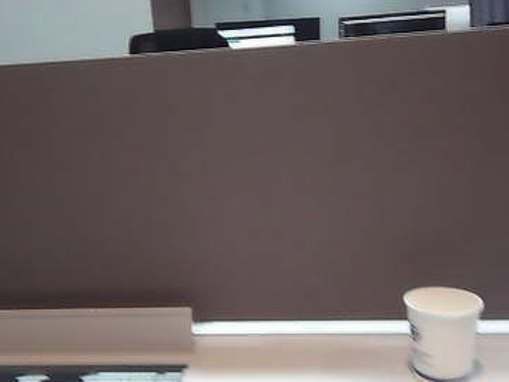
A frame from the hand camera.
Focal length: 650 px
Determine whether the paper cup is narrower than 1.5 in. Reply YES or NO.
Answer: NO.
